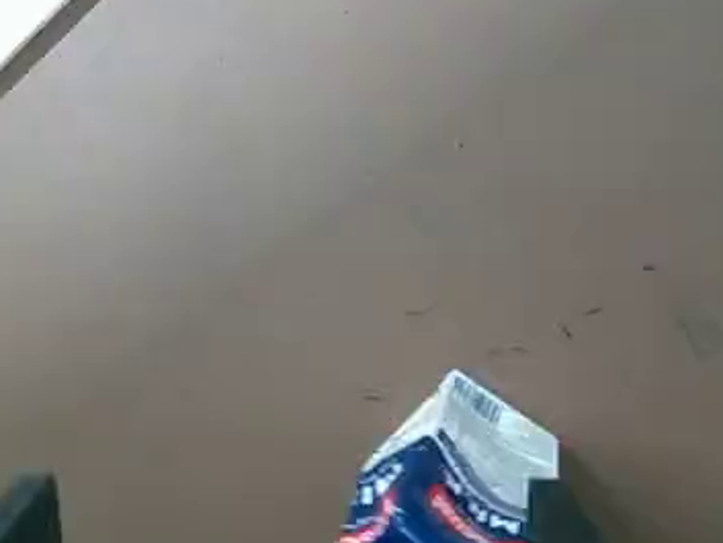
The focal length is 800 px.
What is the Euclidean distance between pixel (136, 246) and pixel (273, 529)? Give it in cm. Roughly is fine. about 19 cm
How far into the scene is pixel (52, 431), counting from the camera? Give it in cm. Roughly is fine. about 52 cm
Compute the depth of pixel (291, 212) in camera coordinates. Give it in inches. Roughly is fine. about 19 in
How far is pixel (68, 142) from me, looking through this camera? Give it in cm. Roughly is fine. about 50 cm
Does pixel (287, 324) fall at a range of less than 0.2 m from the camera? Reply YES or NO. NO
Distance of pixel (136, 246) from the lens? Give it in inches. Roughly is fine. about 20 in
